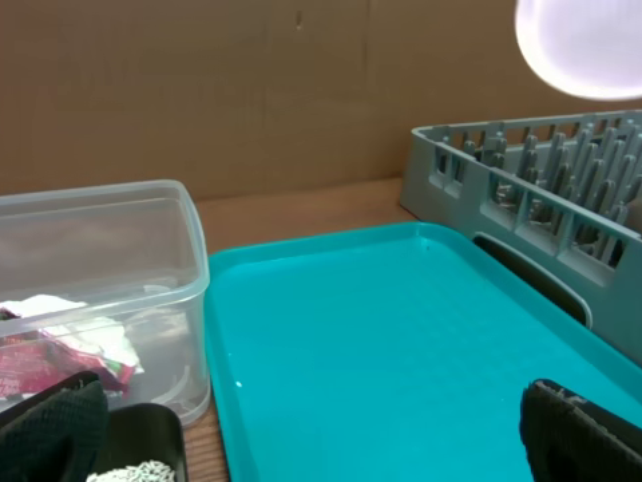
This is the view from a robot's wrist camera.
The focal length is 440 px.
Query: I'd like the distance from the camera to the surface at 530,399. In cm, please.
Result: Relative to the camera, the surface at 530,399 sits at a depth of 9.3 cm.
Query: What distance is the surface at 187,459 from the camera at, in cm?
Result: The surface at 187,459 has a depth from the camera of 26.5 cm.
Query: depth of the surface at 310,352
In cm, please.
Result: The depth of the surface at 310,352 is 35.1 cm.
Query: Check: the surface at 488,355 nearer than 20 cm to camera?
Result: no
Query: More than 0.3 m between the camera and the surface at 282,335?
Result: yes
